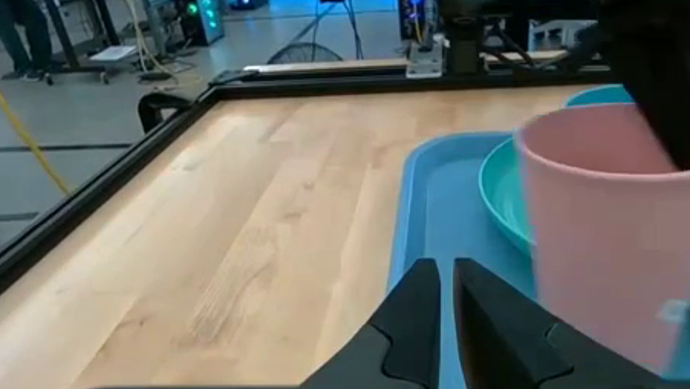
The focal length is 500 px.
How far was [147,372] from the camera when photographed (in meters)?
0.31

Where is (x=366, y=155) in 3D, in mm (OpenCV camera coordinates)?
(24, -42, 531)

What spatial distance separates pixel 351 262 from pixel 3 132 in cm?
348.0

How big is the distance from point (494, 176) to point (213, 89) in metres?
0.47

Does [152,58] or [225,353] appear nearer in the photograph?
[225,353]

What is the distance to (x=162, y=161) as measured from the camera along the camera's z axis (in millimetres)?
586

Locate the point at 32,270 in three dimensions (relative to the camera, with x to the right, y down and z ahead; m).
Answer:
(-0.252, 0.061, 0.427)

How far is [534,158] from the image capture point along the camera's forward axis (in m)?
0.17

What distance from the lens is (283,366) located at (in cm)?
30.0

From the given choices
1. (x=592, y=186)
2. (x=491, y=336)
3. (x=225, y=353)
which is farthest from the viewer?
(x=225, y=353)

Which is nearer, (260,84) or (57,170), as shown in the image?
(260,84)

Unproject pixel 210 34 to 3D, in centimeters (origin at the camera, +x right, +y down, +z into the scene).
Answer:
(-115.1, -138.5, 438.6)

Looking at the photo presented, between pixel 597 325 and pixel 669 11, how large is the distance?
0.392 feet

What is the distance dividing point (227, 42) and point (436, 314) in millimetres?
4472

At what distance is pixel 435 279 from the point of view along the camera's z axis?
94 millimetres

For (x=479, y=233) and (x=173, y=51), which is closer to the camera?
(x=479, y=233)

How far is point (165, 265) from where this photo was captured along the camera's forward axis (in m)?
0.41

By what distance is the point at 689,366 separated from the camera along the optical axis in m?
0.25

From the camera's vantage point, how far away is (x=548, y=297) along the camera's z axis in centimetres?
19.7

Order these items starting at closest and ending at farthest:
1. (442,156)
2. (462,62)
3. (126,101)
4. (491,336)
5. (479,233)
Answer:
(491,336) < (479,233) < (442,156) < (462,62) < (126,101)

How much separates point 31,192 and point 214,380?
252.2 cm

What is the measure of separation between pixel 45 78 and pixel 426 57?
421.4 cm

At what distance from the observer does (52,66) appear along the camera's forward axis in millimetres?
4018
